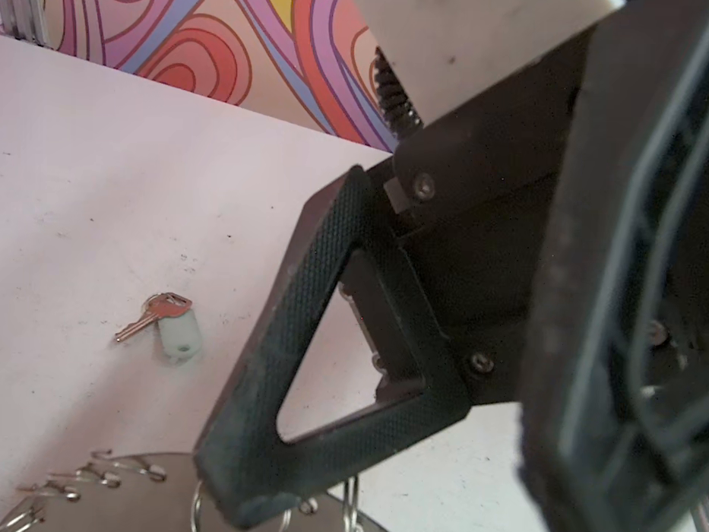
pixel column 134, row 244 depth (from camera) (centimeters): 36.3
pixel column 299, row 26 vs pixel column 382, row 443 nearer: pixel column 382, row 443
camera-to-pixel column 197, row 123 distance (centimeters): 52.3
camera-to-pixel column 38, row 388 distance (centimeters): 26.1
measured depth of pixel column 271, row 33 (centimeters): 60.6
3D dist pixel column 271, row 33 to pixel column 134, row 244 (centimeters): 34.4
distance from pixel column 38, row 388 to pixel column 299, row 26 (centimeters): 46.9
